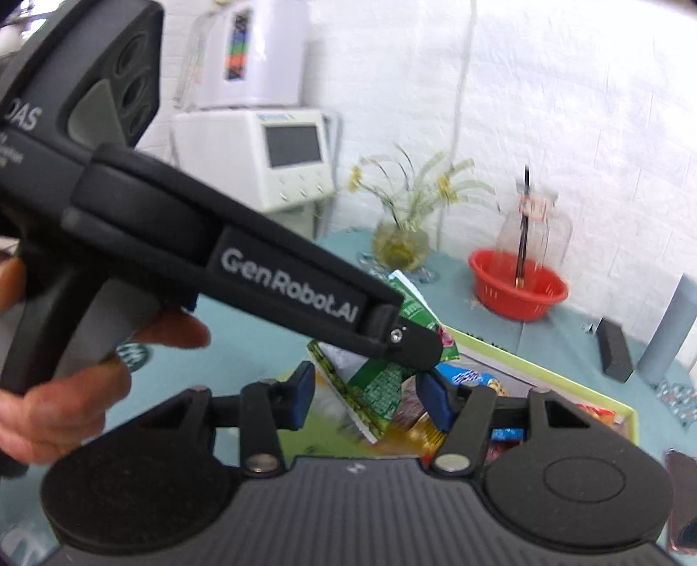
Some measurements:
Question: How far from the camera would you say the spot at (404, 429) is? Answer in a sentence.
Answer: The photo places the spot at (404, 429) at a depth of 21.2 centimeters.

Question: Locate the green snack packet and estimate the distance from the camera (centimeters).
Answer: (375, 383), 13.9 centimeters

